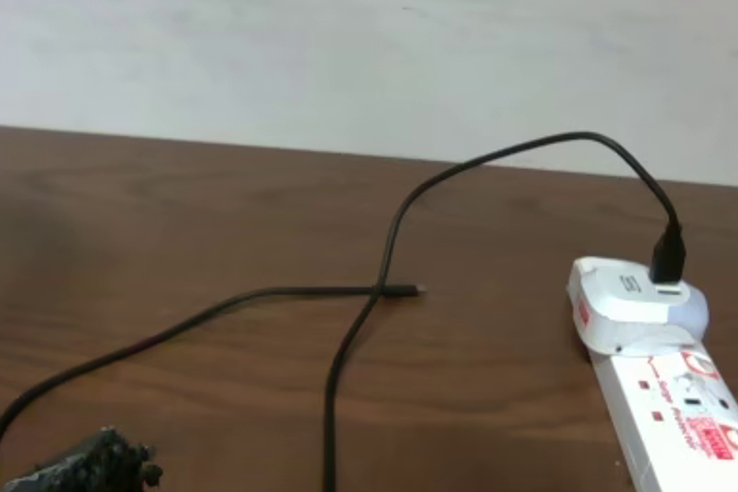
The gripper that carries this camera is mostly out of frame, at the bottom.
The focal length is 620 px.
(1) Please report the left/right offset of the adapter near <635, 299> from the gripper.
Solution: Right: 0.111 m
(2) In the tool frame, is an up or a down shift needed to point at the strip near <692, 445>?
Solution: Down
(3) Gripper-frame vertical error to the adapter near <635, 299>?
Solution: Down: 0.093 m
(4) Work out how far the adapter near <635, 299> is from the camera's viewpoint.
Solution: About 0.336 m
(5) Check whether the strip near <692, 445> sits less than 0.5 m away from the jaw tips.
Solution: Yes
